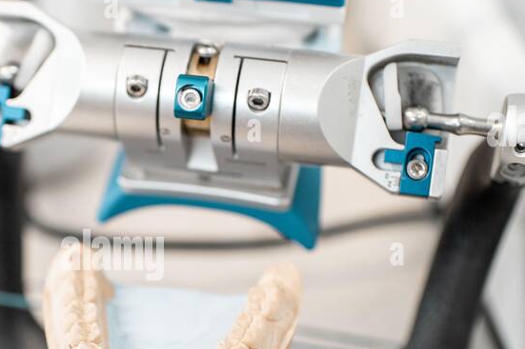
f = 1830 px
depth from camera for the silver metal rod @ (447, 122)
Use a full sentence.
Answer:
The silver metal rod @ (447, 122) has a depth from the camera of 48.1 cm.
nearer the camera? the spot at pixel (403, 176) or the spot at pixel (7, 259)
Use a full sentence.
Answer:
Comparing how far the spot at pixel (403, 176) and the spot at pixel (7, 259) are from the camera, the nearer is the spot at pixel (403, 176).
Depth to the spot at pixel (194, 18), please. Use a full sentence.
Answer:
The camera depth at the spot at pixel (194, 18) is 51.4 cm.
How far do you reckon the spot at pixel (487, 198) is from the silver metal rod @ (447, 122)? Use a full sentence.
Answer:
The Euclidean distance from the spot at pixel (487, 198) to the silver metal rod @ (447, 122) measures 5.4 cm.
